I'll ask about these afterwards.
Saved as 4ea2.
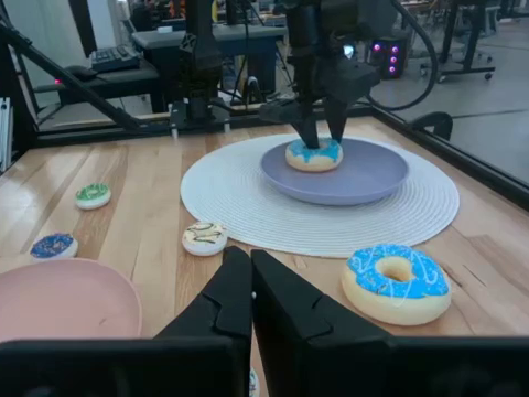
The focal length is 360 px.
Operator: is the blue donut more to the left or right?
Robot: right
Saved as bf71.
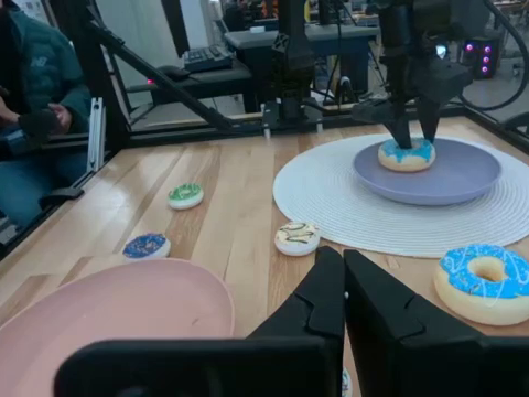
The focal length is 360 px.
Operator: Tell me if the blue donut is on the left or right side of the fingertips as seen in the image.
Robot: right
